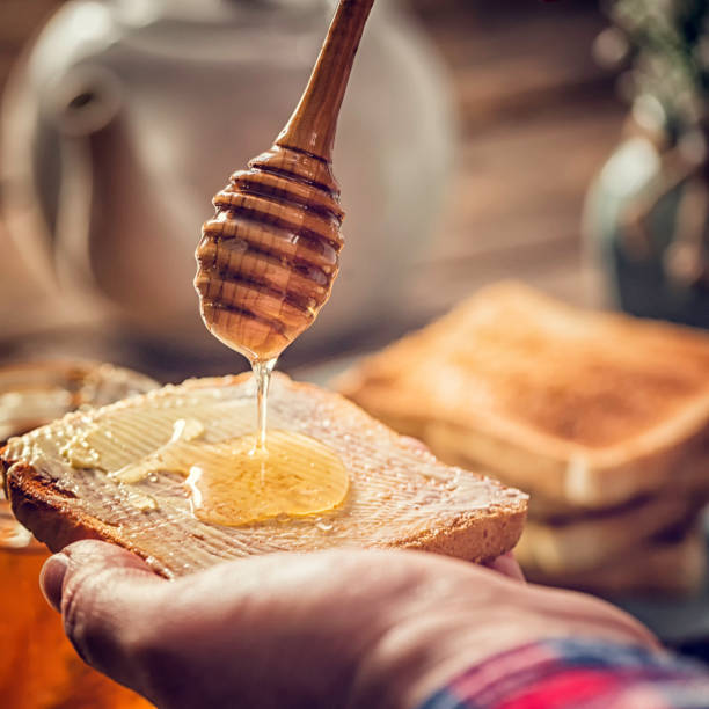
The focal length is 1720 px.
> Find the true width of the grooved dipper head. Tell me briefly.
Around 3 cm, I'd say.
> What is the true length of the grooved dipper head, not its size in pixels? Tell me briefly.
Roughly 5 cm at its longest.
